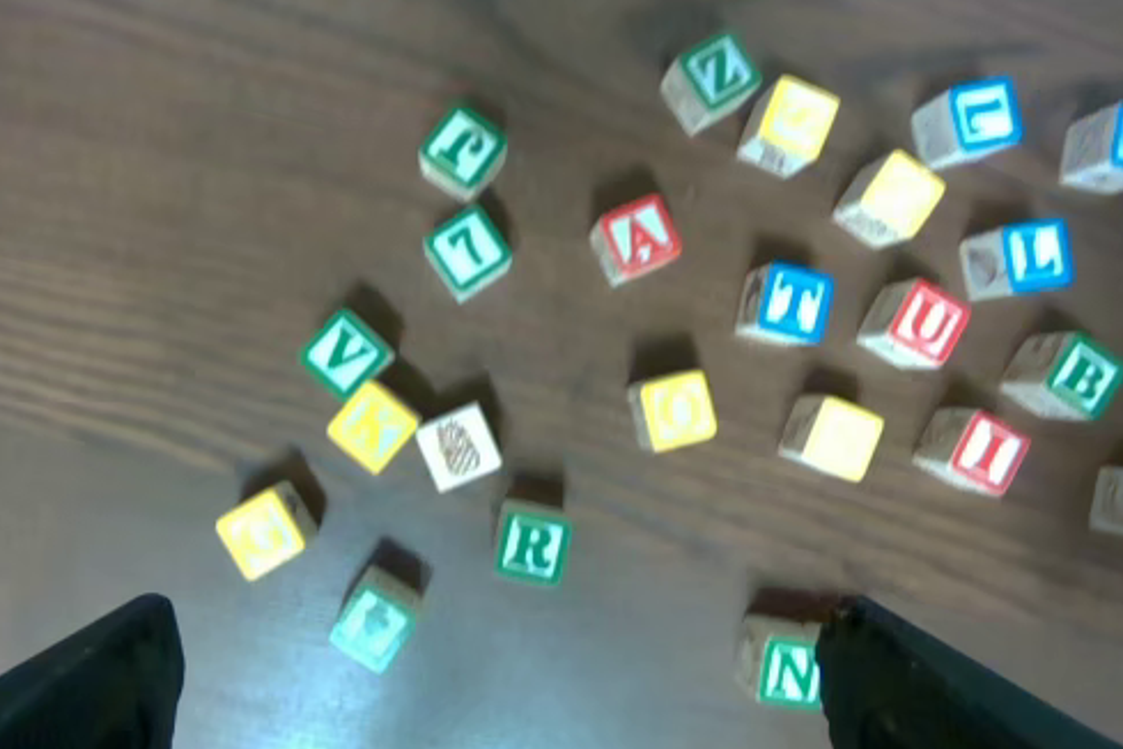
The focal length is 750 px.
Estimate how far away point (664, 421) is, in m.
0.335
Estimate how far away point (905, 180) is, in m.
0.339
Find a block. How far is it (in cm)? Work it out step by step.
Position in the image: (1119, 148)
Edges: (1120, 102), (1120, 191)
Apparent size = 191 - 102 = 89 px
True size ≈ 4.3 cm
Depth = focal length * true size / apparent size = 750 * 4.3 / 89 = 36.2 cm
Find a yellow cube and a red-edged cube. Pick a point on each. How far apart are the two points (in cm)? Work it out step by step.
Yellow cube: at (375, 423), depth ≈ 33.0 cm
Red-edged cube: at (634, 235), depth ≈ 33.6 cm
Difference in the image plane ≈ 14.3 cm
Depth difference = 33.6 - 33.0 = 0.6 cm
Distance = sqrt(difference in the image plane^2 + depth difference^2) = sqrt(14.3^2 + 0.6^2) = 14.3 cm
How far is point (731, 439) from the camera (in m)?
0.366
